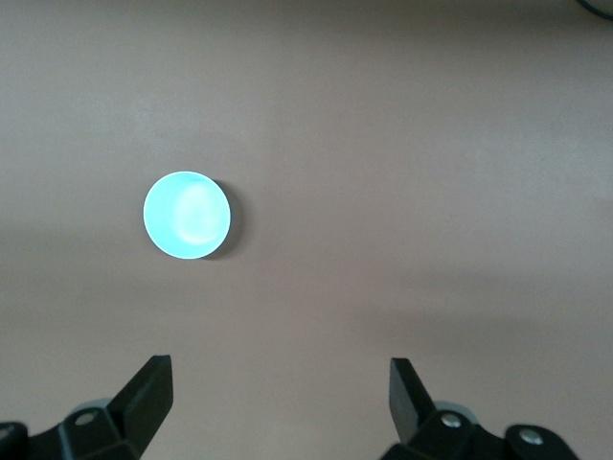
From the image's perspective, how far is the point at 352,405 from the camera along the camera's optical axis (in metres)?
0.570

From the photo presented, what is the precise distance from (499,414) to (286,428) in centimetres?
32.7

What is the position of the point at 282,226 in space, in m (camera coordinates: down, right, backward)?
(-0.007, -0.039, -0.543)

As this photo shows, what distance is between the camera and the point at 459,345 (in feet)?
1.810

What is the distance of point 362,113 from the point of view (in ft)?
1.709

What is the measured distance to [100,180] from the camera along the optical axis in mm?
545

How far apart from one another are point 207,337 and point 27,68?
472mm

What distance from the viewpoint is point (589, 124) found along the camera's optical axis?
511 mm

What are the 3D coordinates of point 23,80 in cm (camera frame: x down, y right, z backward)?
(-21.8, -41.4, -53.2)

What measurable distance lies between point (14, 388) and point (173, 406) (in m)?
0.258

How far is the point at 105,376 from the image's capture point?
581 millimetres

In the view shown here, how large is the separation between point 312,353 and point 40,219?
18.06 inches

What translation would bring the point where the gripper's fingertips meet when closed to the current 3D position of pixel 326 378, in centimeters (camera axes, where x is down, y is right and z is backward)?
(16.5, 3.7, -40.3)

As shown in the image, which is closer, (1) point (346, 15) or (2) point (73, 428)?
(2) point (73, 428)

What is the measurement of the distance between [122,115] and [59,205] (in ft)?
0.546

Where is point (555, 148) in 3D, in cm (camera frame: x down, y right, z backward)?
(-11.7, 34.6, -51.7)

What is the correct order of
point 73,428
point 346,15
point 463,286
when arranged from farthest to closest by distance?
1. point 463,286
2. point 346,15
3. point 73,428

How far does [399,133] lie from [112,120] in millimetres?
414

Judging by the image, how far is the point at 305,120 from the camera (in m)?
0.525

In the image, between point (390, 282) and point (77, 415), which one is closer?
point (77, 415)

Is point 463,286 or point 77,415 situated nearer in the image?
point 77,415

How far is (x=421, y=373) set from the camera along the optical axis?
558 millimetres

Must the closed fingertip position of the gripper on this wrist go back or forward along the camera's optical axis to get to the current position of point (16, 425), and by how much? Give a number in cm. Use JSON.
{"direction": "back", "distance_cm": 4.8}

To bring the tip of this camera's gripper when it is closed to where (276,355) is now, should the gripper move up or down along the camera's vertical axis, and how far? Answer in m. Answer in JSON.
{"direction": "down", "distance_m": 0.129}

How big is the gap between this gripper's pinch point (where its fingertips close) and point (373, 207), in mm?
397

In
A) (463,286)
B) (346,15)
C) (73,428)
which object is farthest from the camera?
(463,286)

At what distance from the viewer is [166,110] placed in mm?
530
